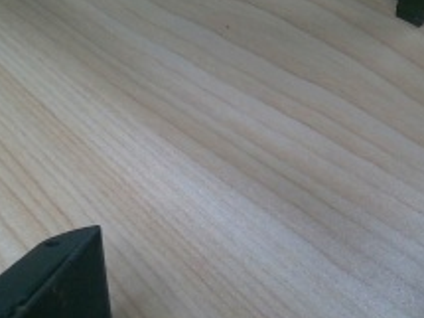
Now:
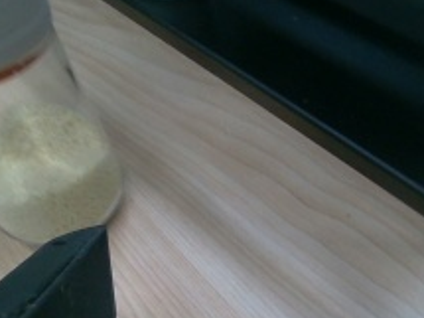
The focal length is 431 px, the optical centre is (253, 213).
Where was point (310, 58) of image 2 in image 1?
out of view
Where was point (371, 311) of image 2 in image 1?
[285, 111]
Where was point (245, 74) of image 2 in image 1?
out of view
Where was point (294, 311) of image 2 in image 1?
[161, 119]
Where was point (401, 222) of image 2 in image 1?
out of view
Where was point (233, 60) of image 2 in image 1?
out of view
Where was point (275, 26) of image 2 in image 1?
out of view
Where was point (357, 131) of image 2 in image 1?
out of view
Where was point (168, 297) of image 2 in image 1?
out of view
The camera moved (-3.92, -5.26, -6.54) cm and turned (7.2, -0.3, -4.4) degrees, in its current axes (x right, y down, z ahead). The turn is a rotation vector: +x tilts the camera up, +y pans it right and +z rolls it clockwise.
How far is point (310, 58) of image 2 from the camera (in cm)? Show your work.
Match in image 1: out of view, so can't triangulate
Depth ≈ 28.9 cm
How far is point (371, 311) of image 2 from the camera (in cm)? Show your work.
Match in image 1: (285, 111)
Lens distortion: small
With the camera's turn undone = (285, 111) rotated by (-7.2, 0.3, 4.4) degrees = (292, 170)
Disparity in y = 170 - 311 = -141 px
Pixels from centre = 170 - 213 = -43 px
Depth = (focal length × move down - pixels from centre × move ahead) / disparity = (431 × (-5.26) - (-43) × (-6.54)) / (-141) = (-2267.06 - 281.22) / (-141) = -2548.28 / (-141) = 18.1 cm
